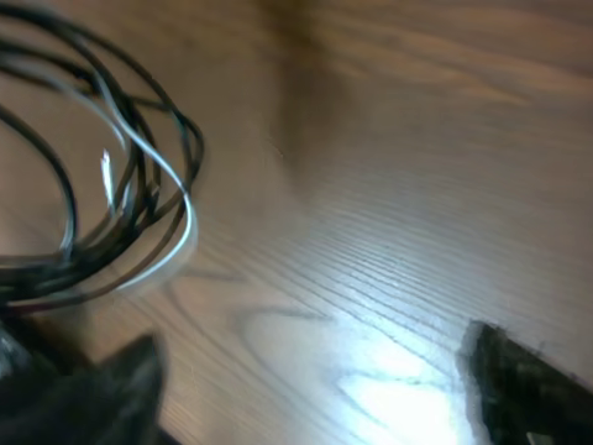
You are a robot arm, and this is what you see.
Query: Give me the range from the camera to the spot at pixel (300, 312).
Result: Around 0.322 m.
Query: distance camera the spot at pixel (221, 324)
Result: Around 0.367 m.
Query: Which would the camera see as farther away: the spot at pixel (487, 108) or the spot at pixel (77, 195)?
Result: The spot at pixel (77, 195).
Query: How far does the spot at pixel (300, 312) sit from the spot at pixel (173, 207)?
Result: Around 0.161 m.
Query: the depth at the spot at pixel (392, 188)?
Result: Around 0.274 m.
